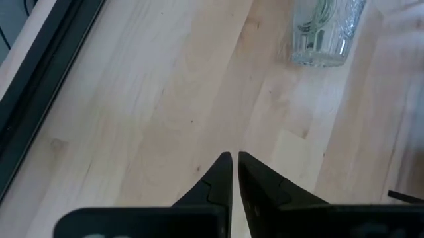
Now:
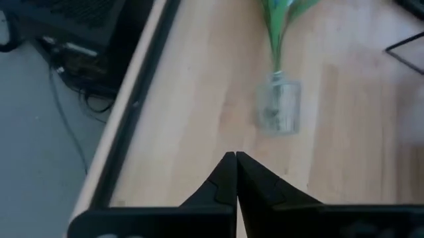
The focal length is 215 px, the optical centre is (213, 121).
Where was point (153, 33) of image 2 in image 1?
out of view
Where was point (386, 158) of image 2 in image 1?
[399, 137]
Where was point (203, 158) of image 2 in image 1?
[206, 95]
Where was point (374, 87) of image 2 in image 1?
[409, 53]
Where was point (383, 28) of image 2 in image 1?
out of view
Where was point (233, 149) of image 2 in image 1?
[249, 91]
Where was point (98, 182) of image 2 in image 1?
[6, 98]
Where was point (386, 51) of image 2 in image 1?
out of view
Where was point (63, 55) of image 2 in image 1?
out of view
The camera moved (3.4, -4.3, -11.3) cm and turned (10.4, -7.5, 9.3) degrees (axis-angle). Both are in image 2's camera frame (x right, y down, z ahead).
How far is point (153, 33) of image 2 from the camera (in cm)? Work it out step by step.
Same point in image 1: out of view, so can't triangulate
Depth by eye ~ 30.2 cm
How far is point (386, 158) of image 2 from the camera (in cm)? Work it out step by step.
Same point in image 1: (399, 137)
Lens distortion: small
Without the rotation = (399, 137) rotated by (-10.4, 7.5, -9.3) degrees = (463, 144)
Disparity in x = 463 - 386 = 77 px
Pixels from centre = 463 - 213 = 250 px
Depth = (focal length * move right - pixels from centre * move ahead) / disparity = (215 * 3.4 - 250 * (-11.3)) / 77 = (731 - (-2825)) / 77 = 3556 / 77 = 46.2 cm
